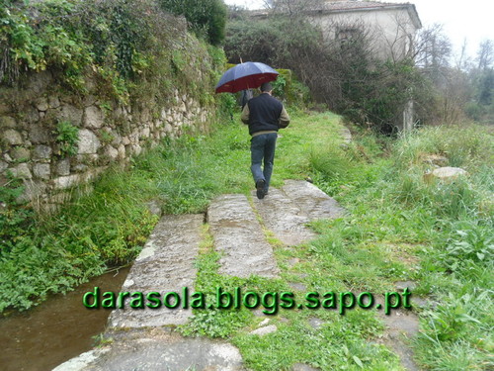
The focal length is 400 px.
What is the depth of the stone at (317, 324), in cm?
276.4
